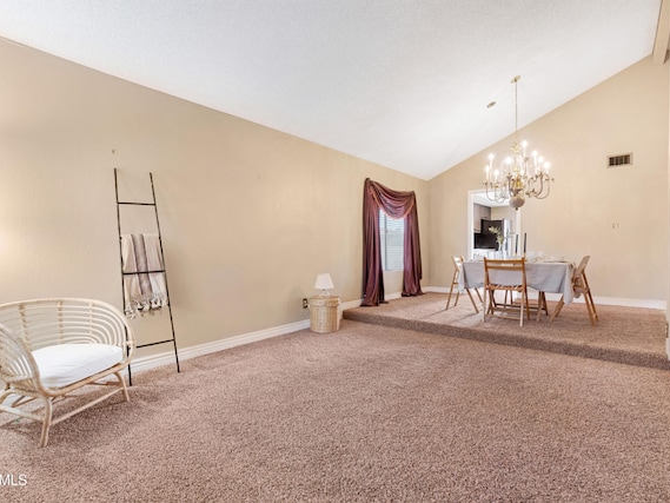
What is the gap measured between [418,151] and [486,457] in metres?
5.03

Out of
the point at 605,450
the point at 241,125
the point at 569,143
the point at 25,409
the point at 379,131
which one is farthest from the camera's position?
the point at 569,143

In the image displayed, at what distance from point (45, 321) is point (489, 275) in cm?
455

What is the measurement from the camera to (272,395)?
2.50 m

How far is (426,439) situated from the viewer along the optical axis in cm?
191

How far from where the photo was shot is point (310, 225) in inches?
184

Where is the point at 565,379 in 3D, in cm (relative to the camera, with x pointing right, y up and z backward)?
(181, -101, -277)

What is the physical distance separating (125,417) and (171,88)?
9.27ft

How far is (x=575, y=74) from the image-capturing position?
508cm

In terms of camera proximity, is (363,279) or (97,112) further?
(363,279)

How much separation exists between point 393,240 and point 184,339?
4.21 m

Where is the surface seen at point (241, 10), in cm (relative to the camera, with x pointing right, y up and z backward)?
(-70, 181, -251)

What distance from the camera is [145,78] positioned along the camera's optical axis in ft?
9.76

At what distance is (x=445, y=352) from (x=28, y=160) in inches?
156

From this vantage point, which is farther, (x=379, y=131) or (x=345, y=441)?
(x=379, y=131)

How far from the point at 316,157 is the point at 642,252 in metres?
5.08

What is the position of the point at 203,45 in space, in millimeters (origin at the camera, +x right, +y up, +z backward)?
(-1090, 1698, -2747)

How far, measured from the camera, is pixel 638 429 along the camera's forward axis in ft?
6.66

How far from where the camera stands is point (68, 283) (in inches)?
104

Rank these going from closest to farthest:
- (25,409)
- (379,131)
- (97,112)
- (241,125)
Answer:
(25,409) < (97,112) < (241,125) < (379,131)

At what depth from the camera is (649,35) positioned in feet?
15.3

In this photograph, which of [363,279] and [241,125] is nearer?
[241,125]

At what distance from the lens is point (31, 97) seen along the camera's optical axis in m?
2.47
